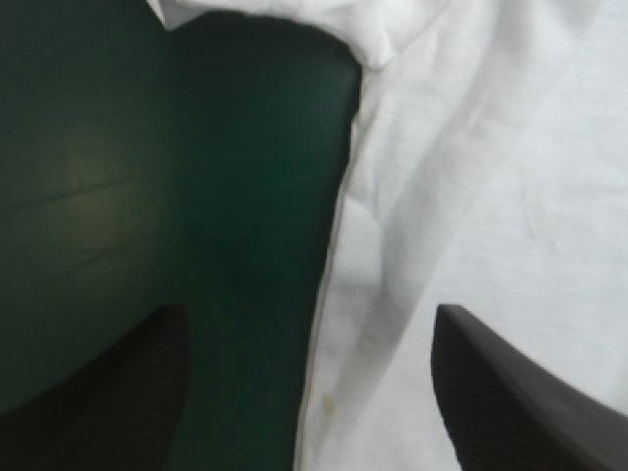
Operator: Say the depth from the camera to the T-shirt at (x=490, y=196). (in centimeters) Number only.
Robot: 14.3
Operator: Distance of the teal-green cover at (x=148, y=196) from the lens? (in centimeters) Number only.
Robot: 14.2
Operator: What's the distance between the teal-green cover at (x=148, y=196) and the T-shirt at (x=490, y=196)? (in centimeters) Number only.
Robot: 10.0
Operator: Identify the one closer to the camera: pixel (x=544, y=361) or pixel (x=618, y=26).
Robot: pixel (x=618, y=26)
